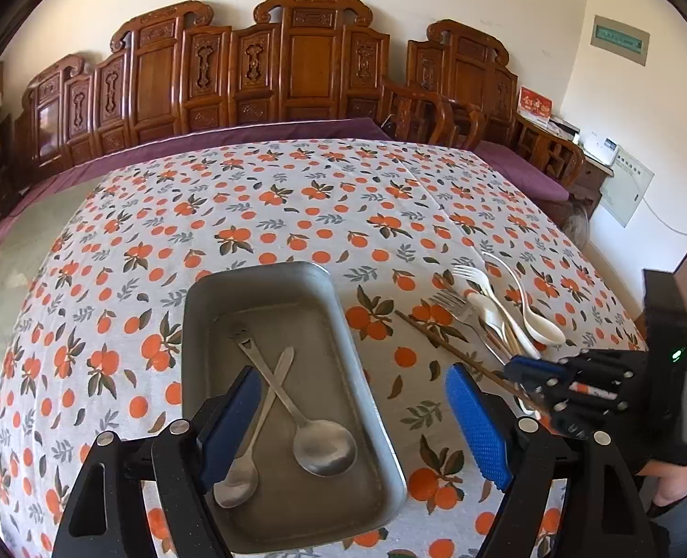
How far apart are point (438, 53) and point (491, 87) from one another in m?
0.360

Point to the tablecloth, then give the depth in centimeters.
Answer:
(309,200), 41.4 centimeters

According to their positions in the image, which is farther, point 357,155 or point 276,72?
point 276,72

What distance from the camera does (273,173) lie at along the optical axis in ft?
1.548

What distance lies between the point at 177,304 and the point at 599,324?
1.834 feet

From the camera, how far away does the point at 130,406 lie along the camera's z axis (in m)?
0.179

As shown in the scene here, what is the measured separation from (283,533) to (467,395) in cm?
16.3

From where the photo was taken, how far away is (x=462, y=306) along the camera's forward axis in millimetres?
296

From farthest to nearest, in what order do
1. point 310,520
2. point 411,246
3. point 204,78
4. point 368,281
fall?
1. point 204,78
2. point 411,246
3. point 368,281
4. point 310,520

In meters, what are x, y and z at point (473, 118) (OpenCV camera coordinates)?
(0.404, -0.518, 0.739)

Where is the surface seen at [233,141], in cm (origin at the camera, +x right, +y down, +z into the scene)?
(-39.7, -49.7, 89.3)

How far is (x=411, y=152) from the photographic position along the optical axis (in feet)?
2.048

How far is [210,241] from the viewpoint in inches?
13.13

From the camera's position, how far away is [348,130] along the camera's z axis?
39.87 inches

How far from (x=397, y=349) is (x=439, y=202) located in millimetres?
308

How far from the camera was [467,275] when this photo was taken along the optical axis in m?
0.328

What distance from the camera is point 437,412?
211mm

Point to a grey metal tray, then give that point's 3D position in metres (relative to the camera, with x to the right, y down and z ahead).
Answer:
(202,330), at (-0.124, 0.044, 0.226)

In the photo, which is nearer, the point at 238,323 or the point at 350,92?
the point at 238,323
